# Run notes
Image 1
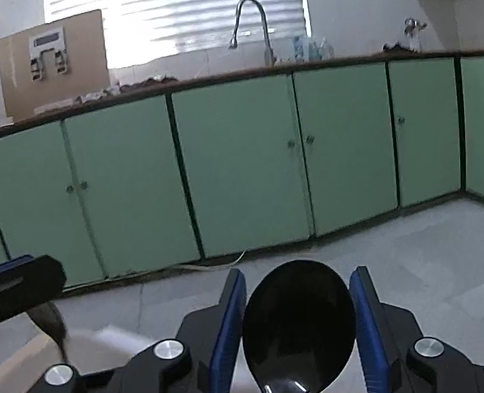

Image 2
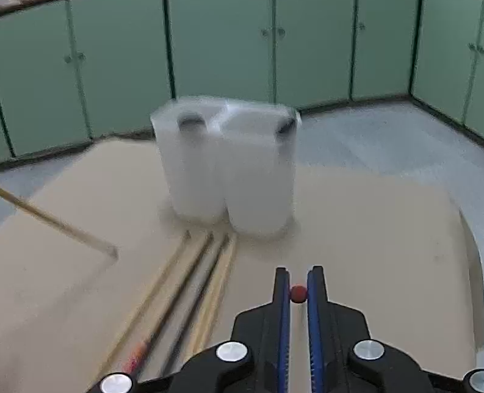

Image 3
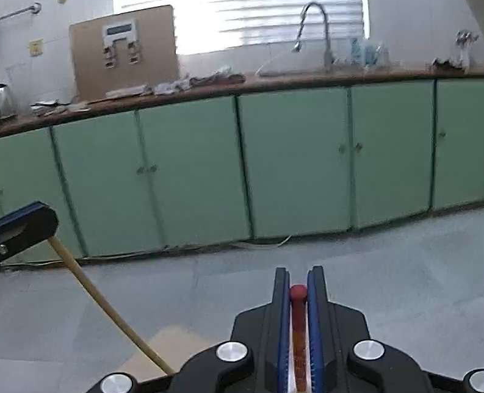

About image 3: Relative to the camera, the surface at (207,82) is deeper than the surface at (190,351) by 1.08 metres.
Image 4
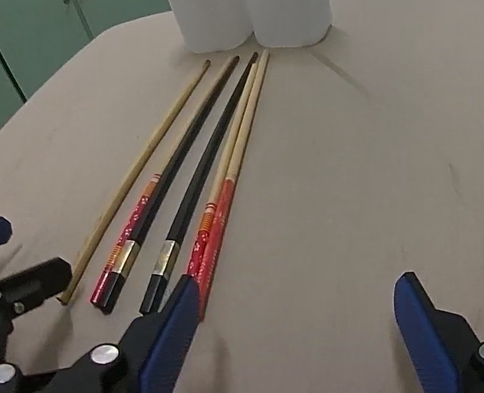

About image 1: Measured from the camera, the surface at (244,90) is 1.40 metres away.
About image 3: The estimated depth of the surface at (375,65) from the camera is 1.98 metres.
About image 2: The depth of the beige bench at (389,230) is 0.40 metres.
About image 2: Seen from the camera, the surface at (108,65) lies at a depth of 1.55 metres.
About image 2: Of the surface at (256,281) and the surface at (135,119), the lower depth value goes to the surface at (256,281).
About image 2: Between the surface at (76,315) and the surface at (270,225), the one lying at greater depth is the surface at (270,225).
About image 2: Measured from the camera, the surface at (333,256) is 0.38 metres away.
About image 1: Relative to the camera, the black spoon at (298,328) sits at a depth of 0.11 metres.
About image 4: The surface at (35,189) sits 0.27 metres from the camera.
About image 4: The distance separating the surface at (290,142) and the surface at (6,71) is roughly 1.75 metres.
